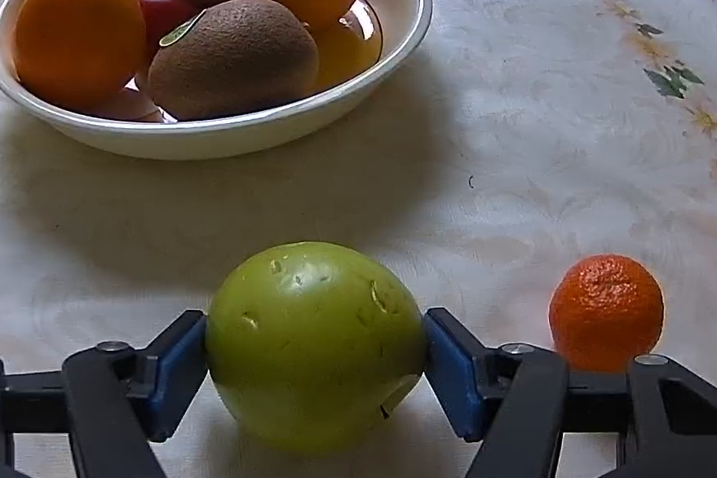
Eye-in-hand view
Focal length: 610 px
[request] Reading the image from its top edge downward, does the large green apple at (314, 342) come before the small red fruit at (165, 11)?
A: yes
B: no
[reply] B
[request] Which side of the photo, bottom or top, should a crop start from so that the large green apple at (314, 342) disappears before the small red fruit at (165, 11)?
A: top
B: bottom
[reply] B
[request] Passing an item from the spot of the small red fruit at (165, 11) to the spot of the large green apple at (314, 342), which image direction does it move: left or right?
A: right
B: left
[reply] A
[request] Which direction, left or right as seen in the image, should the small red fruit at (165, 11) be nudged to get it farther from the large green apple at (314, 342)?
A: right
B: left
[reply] B
